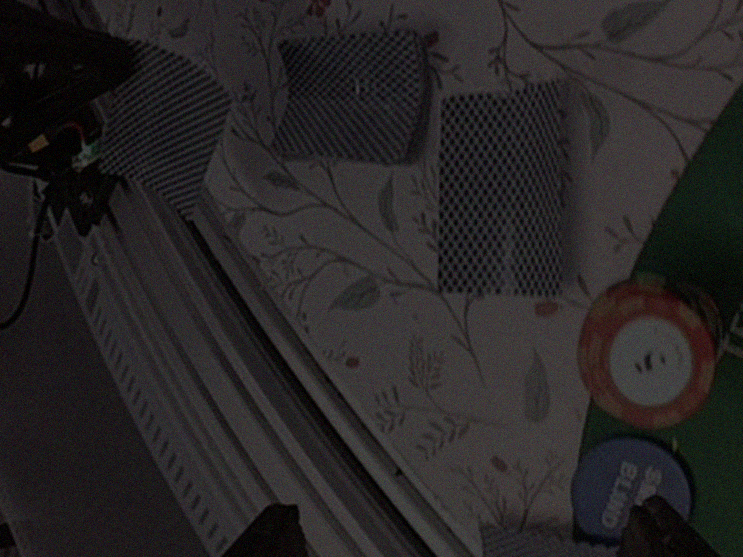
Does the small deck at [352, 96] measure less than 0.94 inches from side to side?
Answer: no
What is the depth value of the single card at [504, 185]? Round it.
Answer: 10 inches
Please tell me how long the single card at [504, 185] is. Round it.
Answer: 3 inches
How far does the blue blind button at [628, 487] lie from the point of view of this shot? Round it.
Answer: 9 inches
